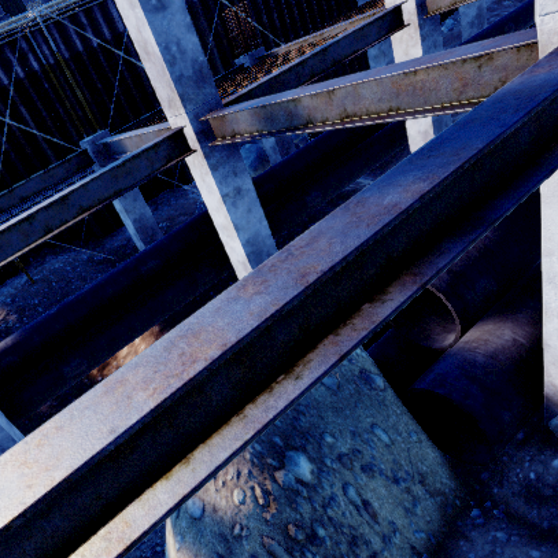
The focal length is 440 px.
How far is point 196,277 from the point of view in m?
9.09

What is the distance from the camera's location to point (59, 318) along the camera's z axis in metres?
7.80

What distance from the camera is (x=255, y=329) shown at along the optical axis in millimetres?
1407

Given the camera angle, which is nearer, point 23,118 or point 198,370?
point 198,370

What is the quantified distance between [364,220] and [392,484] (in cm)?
322

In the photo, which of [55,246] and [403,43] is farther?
[55,246]

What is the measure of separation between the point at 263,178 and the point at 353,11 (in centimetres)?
681

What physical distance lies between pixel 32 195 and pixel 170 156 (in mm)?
5170

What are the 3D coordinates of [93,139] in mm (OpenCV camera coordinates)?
(-4330, -3203, 10136)

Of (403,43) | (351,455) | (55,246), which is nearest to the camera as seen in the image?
(351,455)

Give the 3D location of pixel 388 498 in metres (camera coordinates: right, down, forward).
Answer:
(1.00, 2.05, 4.02)

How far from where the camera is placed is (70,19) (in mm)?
13436

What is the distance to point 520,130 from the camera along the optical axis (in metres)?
2.43

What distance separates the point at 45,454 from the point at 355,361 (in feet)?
11.6

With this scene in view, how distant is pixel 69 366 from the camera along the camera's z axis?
7668 millimetres

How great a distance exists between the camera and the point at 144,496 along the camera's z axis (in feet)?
4.56

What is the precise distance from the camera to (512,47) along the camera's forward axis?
10.6 feet

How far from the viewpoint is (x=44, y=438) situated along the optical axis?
126 centimetres

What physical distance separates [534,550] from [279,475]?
2.45 metres

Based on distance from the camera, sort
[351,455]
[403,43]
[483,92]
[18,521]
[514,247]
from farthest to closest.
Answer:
[403,43] > [514,247] > [351,455] > [483,92] > [18,521]

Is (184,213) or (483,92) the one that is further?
(184,213)

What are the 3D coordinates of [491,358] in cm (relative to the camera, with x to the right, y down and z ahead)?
(202, 80, 447)

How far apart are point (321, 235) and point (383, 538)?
330 centimetres
